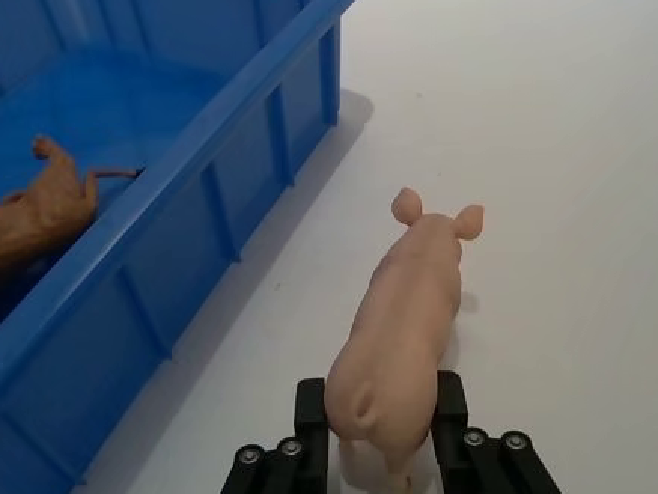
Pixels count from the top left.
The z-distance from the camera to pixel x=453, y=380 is 16.7 cm.
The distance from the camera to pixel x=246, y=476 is 14.0 cm.
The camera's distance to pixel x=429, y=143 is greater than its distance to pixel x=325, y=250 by 4.3 cm.
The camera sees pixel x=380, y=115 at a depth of 29.7 cm.
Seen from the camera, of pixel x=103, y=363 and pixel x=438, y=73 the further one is pixel x=438, y=73.
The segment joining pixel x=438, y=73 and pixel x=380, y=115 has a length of 5.0 cm.
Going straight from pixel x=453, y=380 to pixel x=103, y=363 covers 10.0 cm.
